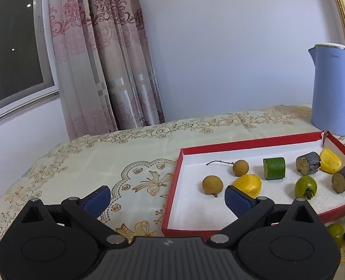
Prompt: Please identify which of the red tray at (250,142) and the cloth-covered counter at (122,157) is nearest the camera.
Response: The red tray

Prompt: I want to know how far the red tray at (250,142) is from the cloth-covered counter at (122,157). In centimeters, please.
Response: 29.2 cm

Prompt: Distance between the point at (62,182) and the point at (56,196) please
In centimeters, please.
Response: 5.9 cm

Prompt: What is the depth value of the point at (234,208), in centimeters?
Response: 11.3 cm

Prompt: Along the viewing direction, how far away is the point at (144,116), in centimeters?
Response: 109.1 cm

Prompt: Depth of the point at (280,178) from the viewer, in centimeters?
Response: 23.7 cm

